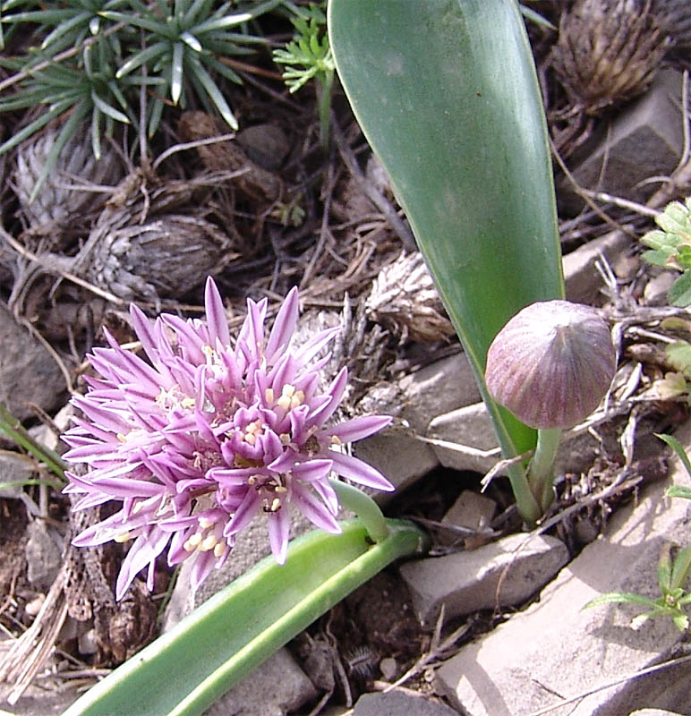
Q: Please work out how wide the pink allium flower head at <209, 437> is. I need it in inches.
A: roughly 1.6 inches
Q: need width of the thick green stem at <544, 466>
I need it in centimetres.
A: Just about 0.3 centimetres.
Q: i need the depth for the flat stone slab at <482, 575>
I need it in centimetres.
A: Approximately 18.9 centimetres.
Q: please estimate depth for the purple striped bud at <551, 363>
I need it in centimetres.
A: Approximately 15.2 centimetres.
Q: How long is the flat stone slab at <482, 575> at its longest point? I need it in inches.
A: Looks like 1.0 inches.
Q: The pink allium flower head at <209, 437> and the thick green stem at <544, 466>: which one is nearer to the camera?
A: That's the pink allium flower head.
